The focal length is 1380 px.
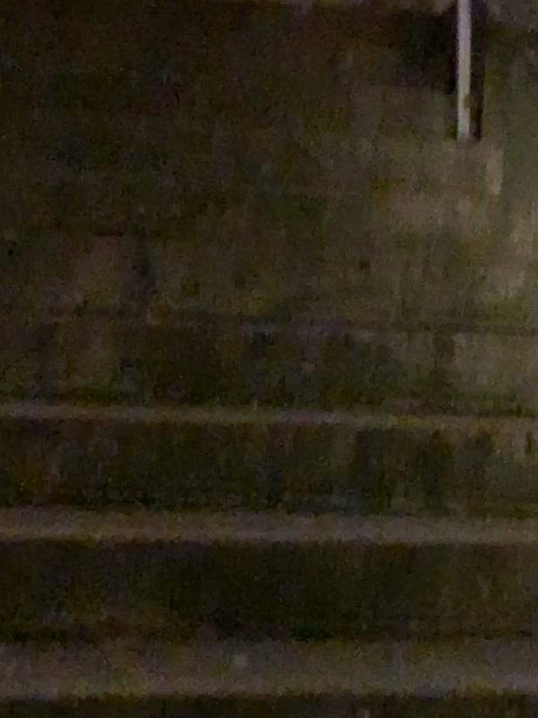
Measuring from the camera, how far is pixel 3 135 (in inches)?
151

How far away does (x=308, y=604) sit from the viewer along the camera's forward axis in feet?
7.32

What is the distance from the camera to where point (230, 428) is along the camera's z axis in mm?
2649

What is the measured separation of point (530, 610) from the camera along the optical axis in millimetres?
2283

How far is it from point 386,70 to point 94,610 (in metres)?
2.79

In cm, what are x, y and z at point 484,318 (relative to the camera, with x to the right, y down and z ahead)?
(49, -9, 313)

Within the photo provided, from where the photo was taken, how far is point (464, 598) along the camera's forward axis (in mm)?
2283

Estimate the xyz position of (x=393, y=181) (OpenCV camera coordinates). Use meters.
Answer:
(0.34, -0.47, 3.78)

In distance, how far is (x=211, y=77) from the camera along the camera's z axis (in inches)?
172

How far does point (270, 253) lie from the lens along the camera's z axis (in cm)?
335

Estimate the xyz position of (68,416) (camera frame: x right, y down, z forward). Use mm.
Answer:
(-378, 108, 2626)

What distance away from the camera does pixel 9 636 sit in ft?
6.91

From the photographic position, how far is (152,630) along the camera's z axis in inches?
84.1
